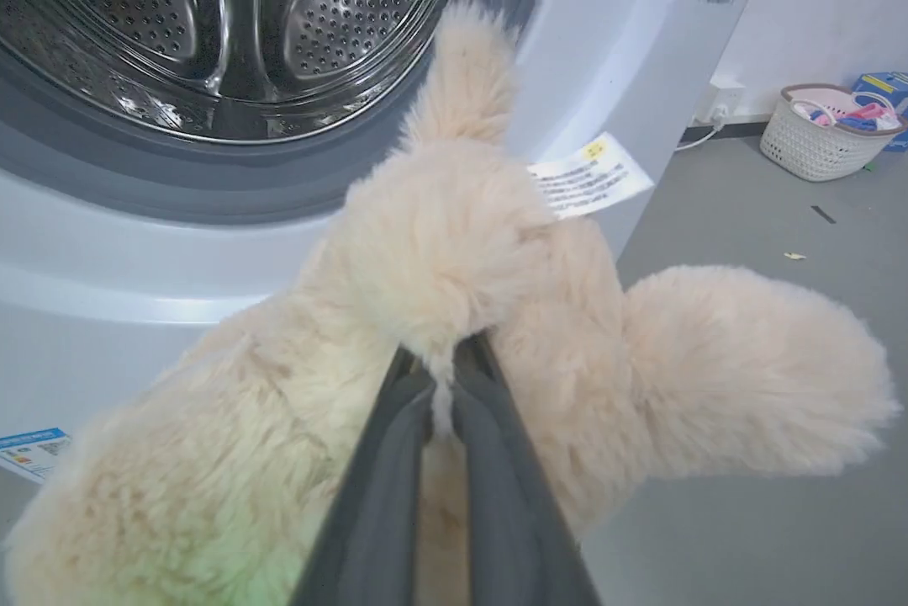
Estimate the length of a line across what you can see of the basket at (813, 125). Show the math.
True size ≈ 27.9 cm
Edges: (776, 109), (878, 153)
Size in the image = √((878 − 776)² + (153 − 109)²) = 111 px
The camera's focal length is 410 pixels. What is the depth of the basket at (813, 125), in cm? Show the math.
Distance from the camera = focal length × true size / size in the image = 410 × 27.9 / 111 = 103.1 cm
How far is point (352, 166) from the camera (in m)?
0.29
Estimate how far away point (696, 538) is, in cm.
48.9
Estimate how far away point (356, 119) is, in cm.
31.7
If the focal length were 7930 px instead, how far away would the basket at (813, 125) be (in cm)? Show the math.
Distance from the camera = focal length × true size / size in the image = 7930 × 27.9 / 111 = 1993.2 cm
